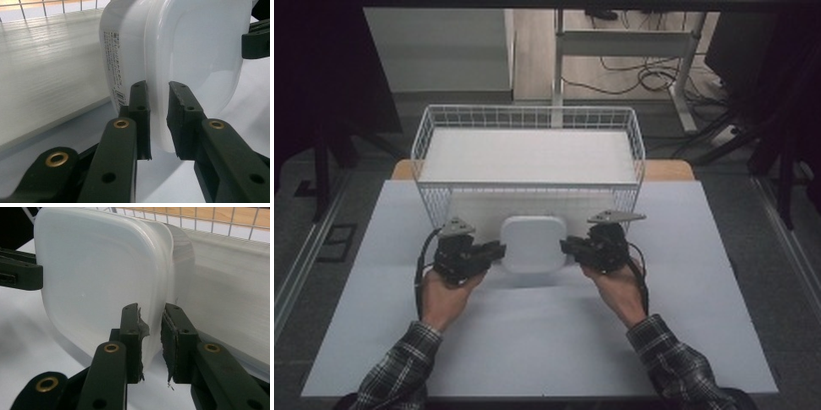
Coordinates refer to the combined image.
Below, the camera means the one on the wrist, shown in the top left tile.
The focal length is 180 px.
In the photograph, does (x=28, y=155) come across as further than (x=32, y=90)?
No

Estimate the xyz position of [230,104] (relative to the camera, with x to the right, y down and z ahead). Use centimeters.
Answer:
(13.2, 0.4, 24.4)

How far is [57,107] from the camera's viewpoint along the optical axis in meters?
0.173

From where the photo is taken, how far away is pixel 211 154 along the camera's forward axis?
63 mm

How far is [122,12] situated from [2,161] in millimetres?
147

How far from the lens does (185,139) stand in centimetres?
8.3

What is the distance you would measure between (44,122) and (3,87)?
5.5 cm

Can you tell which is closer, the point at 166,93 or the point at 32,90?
the point at 166,93

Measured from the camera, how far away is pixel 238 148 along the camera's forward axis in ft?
0.195

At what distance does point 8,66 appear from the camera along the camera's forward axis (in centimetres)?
19.1

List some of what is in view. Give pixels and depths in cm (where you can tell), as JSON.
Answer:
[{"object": "printed label", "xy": [115, 68]}, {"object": "container", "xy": [195, 47]}, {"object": "white corrugated panel", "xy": [30, 76], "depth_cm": 18.9}]

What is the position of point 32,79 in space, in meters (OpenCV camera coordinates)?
(-0.101, -0.021, 0.187)

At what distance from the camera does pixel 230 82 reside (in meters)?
0.178

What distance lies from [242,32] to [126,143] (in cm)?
15.4

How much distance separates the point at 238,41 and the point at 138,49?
0.108 meters

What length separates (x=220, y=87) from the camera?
0.177 metres

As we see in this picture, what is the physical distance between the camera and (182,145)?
0.084m

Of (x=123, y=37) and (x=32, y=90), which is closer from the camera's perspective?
(x=123, y=37)
